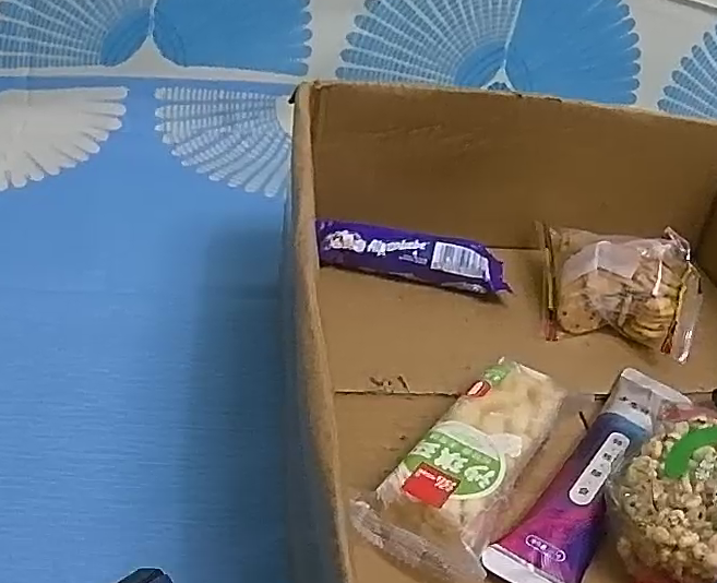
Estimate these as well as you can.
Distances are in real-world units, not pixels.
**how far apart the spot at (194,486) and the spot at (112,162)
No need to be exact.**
Around 13 inches.

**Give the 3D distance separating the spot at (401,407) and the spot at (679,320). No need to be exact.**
Roughly 6 inches.

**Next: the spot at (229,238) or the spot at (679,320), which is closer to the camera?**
Going with the spot at (679,320).

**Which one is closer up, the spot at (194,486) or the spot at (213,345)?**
The spot at (194,486) is nearer.

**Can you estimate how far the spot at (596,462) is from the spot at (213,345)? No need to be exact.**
~9 inches

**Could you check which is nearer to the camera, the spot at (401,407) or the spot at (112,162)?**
The spot at (401,407), I think.

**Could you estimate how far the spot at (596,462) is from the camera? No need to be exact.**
Estimated at 13 inches.

